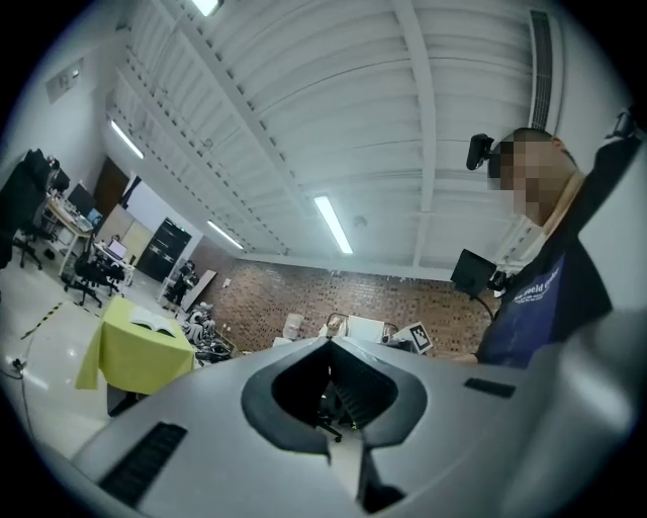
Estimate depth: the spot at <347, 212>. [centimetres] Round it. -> Approximately 231 cm.
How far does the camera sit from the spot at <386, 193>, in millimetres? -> It's 1791 mm away.
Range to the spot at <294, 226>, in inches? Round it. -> It's roughly 120 in from the lens.
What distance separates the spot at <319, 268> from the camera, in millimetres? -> Close to 3384 mm.
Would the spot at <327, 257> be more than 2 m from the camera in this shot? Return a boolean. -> True
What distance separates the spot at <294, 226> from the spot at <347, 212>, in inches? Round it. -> Just about 48 in.
